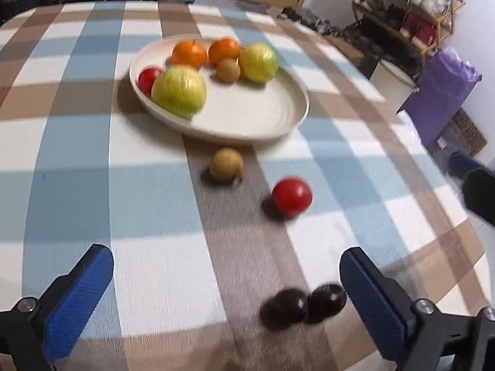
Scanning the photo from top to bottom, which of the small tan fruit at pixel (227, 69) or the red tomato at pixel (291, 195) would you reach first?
The small tan fruit.
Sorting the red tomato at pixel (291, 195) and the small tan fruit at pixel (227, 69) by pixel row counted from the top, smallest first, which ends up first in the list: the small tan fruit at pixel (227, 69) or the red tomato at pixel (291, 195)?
The small tan fruit.
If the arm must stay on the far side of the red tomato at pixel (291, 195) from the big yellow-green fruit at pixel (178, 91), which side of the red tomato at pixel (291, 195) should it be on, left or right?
Right.
